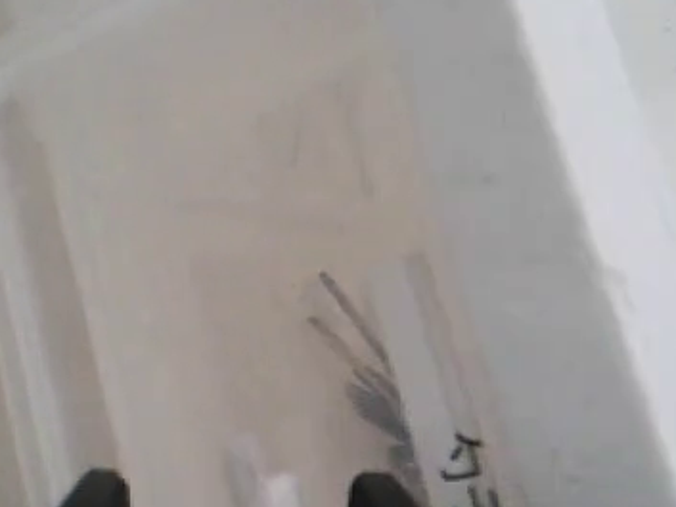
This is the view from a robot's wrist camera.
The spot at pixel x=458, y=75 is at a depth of 0.132 m.
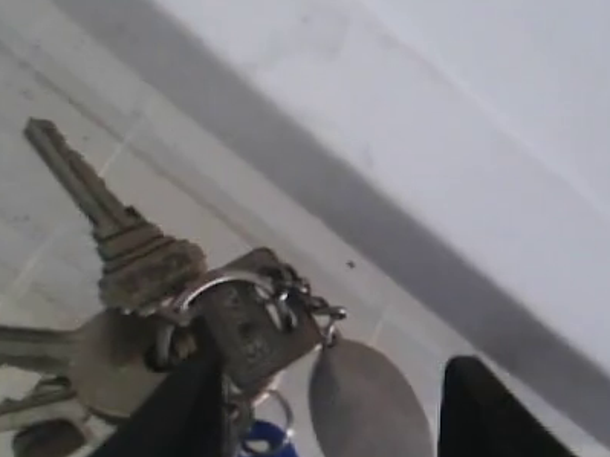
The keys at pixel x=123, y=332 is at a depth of 0.125 m.
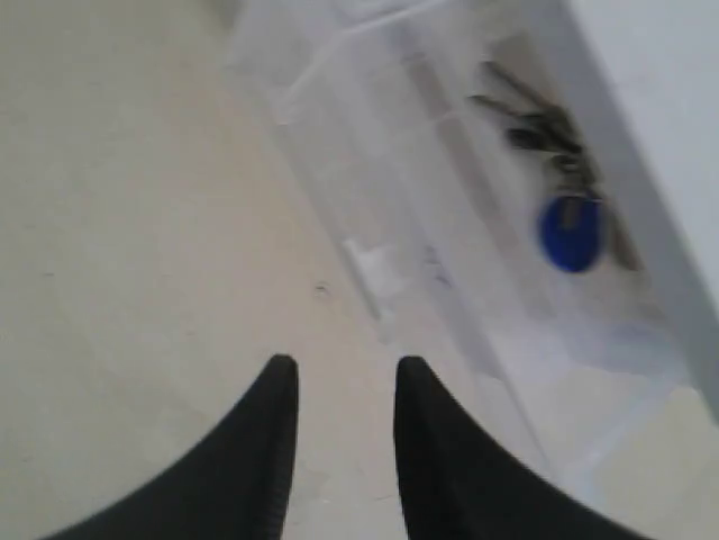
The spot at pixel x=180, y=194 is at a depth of 0.334 m.
